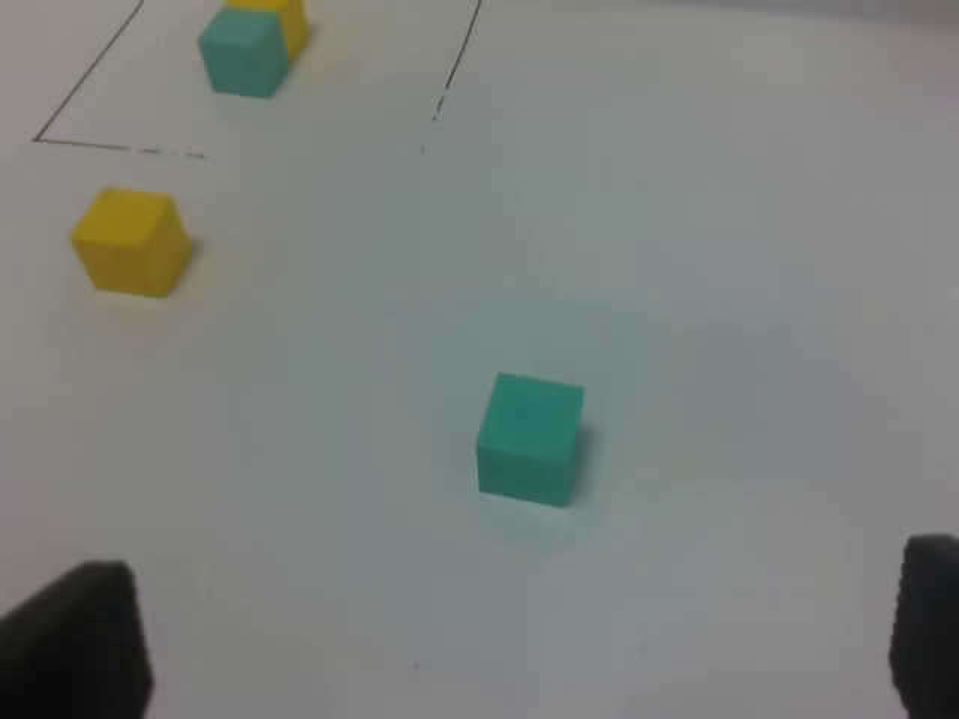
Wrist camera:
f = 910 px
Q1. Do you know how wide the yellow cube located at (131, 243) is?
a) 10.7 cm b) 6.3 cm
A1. b

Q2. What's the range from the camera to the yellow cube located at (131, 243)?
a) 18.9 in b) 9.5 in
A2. a

